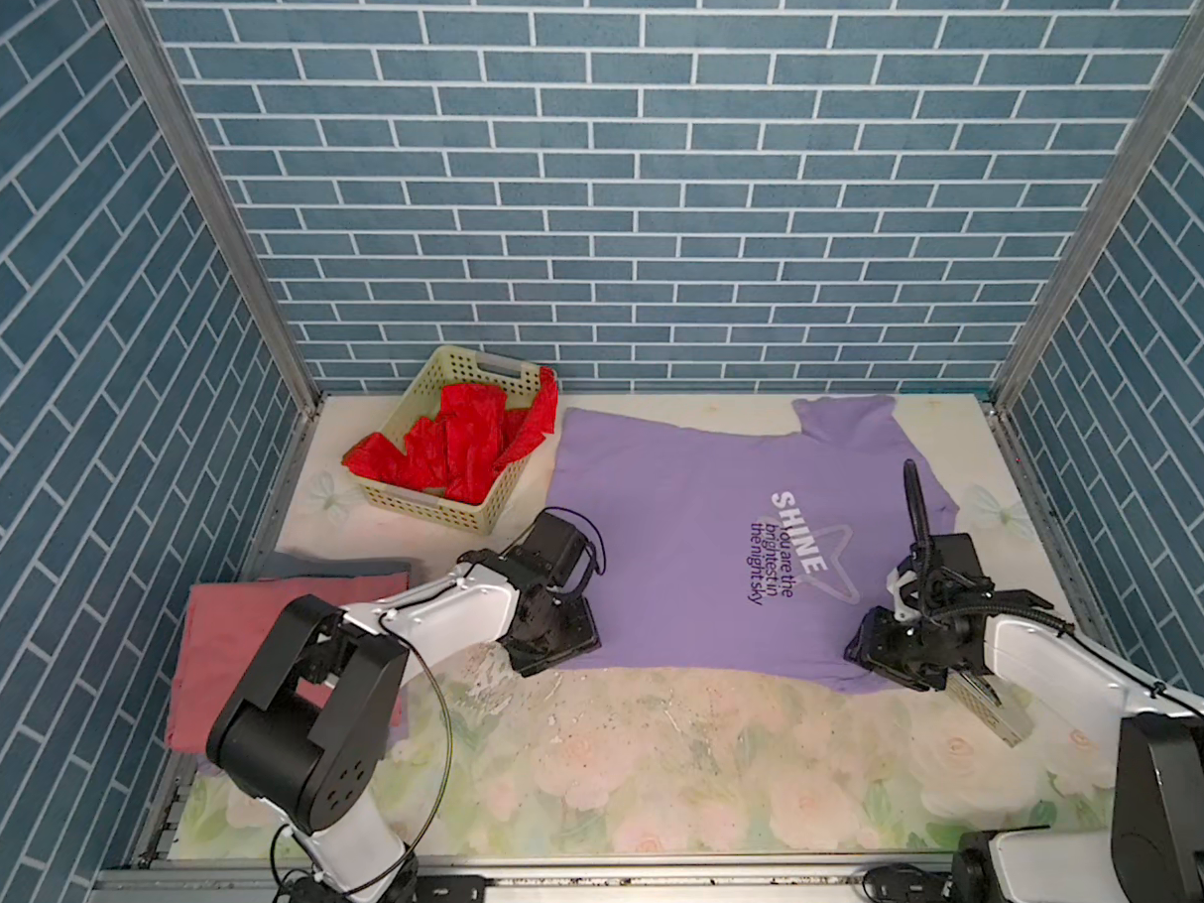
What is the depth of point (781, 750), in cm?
86.8
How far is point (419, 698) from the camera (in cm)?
90.7
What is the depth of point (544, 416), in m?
1.095
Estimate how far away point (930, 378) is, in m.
1.266
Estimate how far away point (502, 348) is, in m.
1.205
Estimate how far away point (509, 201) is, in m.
1.004
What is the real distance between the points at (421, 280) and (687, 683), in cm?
70.0
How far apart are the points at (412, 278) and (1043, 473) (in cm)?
104.5
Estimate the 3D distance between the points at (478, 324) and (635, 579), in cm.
48.2
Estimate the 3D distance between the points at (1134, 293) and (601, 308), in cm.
73.5
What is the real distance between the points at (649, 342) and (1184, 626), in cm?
81.4
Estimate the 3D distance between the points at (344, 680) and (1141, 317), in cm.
102.5
